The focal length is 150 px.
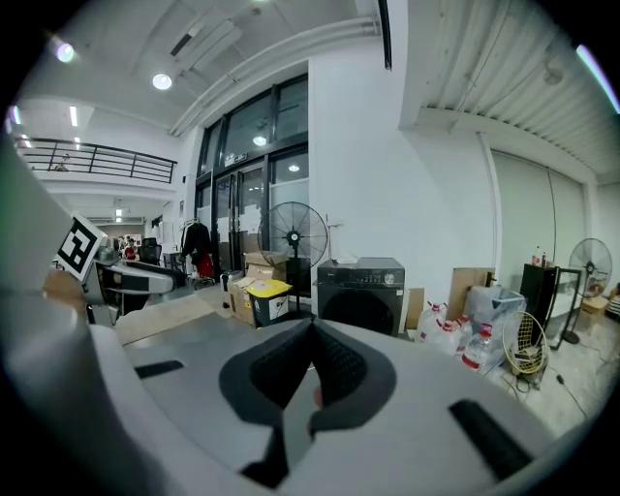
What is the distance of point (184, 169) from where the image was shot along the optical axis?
10.365 ft

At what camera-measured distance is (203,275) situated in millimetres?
2803

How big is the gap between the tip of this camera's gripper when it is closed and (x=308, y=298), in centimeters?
230.2

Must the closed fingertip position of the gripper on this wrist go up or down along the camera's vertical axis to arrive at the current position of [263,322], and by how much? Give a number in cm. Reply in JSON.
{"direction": "down", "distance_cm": 73.0}

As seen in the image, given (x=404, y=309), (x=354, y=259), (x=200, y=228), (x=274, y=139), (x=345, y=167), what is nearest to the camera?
(x=354, y=259)

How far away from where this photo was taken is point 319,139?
1.747 m

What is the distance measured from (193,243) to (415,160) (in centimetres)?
407.1

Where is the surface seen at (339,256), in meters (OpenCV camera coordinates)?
(0.219, 0.066, 1.167)

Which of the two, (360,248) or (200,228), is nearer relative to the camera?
(360,248)

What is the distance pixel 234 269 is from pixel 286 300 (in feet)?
6.306

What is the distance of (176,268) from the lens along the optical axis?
2.783m

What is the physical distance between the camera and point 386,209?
5.023 ft

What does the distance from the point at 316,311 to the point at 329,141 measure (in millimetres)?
2305

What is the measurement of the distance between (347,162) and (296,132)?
1409mm

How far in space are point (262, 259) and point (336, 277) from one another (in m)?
1.307

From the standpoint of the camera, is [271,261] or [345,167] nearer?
[345,167]

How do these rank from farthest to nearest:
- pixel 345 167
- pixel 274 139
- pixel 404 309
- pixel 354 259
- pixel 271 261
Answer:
pixel 274 139 > pixel 271 261 > pixel 345 167 > pixel 404 309 > pixel 354 259

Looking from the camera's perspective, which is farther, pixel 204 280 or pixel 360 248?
pixel 204 280

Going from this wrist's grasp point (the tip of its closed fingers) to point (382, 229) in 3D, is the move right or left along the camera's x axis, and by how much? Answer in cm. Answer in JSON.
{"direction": "right", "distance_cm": 80.0}

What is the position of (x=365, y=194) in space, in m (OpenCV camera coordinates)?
(0.624, -0.631, 1.600)

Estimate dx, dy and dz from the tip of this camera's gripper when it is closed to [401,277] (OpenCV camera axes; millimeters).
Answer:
(583, 137, 746)

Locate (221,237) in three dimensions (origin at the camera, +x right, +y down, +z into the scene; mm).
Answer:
(-2089, -236, 3045)

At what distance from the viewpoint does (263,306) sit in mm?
1362

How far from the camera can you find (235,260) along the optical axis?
2.862 m

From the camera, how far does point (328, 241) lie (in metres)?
1.807

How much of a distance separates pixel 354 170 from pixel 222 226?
2.936m

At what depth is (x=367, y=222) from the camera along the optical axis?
162.0cm
